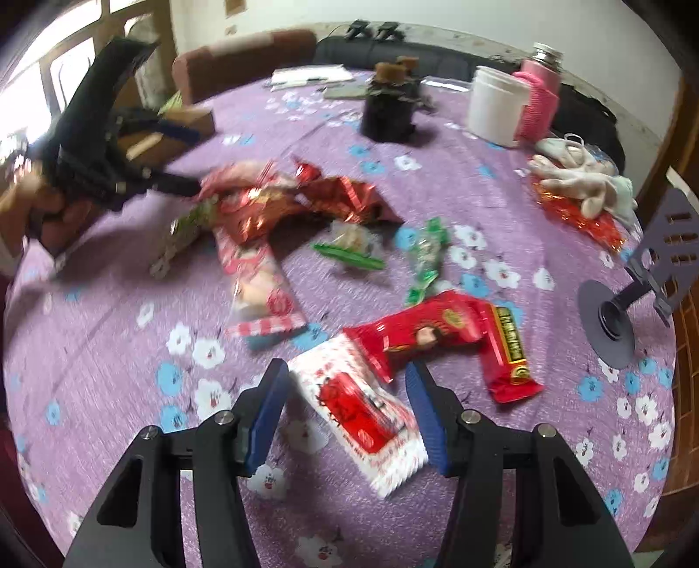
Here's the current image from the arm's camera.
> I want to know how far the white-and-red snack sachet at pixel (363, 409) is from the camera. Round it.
About 0.10 m
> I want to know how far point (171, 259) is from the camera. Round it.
About 0.17 m
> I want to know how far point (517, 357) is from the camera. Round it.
About 0.11 m
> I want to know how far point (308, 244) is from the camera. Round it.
About 0.18 m
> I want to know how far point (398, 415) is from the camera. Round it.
About 0.10 m
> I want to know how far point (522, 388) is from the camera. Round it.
About 0.11 m
